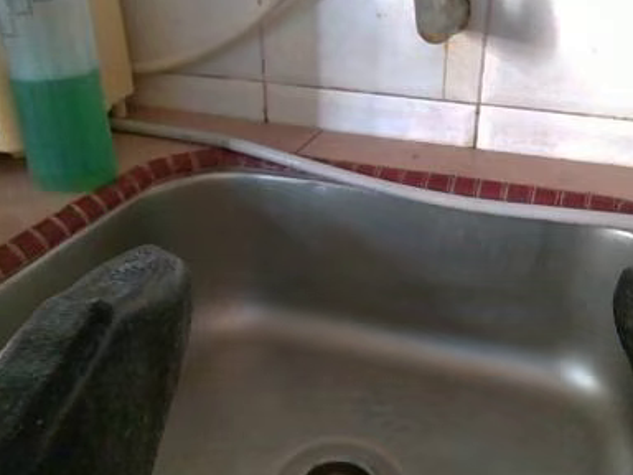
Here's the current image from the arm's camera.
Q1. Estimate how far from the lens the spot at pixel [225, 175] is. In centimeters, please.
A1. 53.3 cm

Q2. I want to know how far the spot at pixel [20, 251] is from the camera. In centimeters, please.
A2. 41.7 cm

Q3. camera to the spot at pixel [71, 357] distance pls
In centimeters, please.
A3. 6.7 cm

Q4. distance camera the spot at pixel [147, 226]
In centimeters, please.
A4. 51.2 cm

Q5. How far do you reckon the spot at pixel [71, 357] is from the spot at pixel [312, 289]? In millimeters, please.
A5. 487 mm

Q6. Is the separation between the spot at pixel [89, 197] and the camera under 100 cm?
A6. Yes

